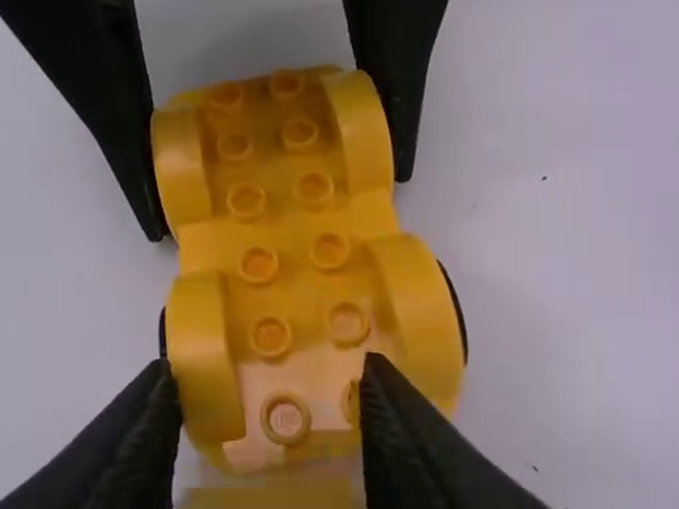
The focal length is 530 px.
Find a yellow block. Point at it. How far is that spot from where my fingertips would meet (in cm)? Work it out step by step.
Where the fingertips would meet: at (270, 386), depth ≈ 9.5 cm
Yellow block: at (302, 277), depth ≈ 11.5 cm
Ahead = object depth - fingertip depth = 11.5 - 9.5 = 2.0 cm
Right of the fingertips ≈ 0.7 cm
Down from the fingertips ≈ -1.6 cm
Total distance = sqrt(ahead^2 + right^2 + down^2) = sqrt(2.0^2 + 0.7^2 + (-1.6)^2) = 2.7 cm
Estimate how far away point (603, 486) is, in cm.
11.0
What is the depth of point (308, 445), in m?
0.098
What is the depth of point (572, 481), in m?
0.111
